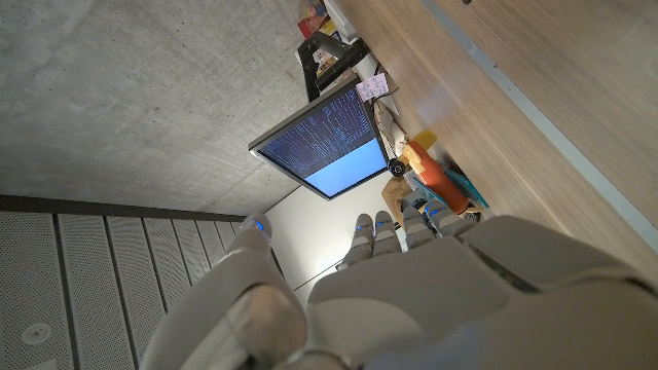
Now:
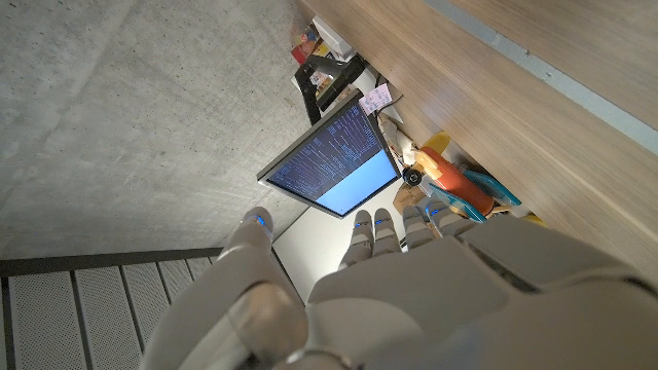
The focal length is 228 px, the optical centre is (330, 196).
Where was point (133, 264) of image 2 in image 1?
[117, 216]
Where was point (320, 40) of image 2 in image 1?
[327, 17]
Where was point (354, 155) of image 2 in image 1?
[346, 139]
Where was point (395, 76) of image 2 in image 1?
[392, 68]
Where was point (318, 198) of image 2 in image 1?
[307, 177]
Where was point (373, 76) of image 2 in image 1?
[374, 63]
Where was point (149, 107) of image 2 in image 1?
[146, 58]
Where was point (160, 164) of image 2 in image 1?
[153, 120]
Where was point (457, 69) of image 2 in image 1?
[442, 70]
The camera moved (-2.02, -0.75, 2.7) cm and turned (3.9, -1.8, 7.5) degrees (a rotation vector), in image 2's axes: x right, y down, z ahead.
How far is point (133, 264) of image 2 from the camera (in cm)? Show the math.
Match in image 1: (117, 216)
Lens distortion: small
Without the rotation = (117, 216) rotated by (-3.9, 1.8, -7.5) degrees = (133, 258)
Parallax in y = 258 − 264 = -6 px, too small to triangulate
Estimated depth ≈ 133.2 cm
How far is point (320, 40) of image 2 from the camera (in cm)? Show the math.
Match in image 1: (327, 17)
Lens distortion: small, but non-square pixels can throw off triangulation
Estimated depth ≈ 95.1 cm
